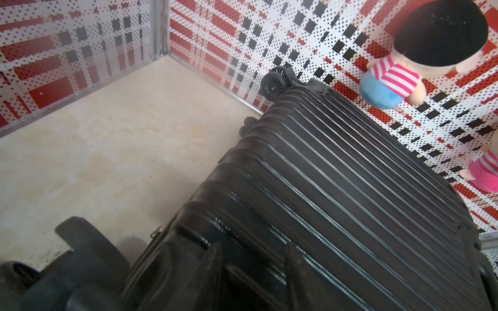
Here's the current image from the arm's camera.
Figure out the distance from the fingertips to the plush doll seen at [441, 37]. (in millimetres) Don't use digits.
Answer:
Three hundred ninety-nine millimetres.
